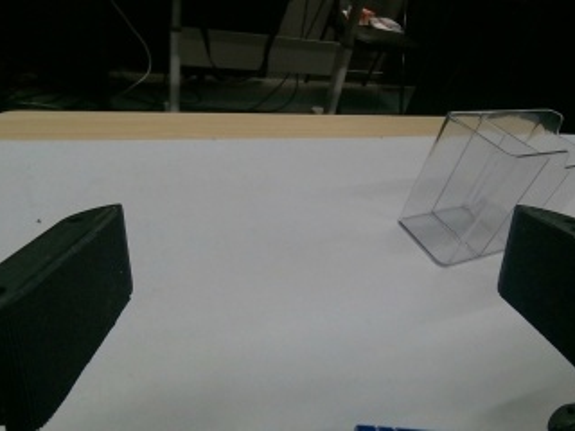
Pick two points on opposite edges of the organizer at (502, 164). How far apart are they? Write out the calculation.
Physical span: about 15.9 cm
Edge pixels: (418, 241), (555, 114)
Span in the image = sqrt((555 - 418)^2 + (241 - 114)^2) = 187 px
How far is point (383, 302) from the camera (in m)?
0.263
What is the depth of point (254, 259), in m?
0.271
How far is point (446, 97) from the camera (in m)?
1.379
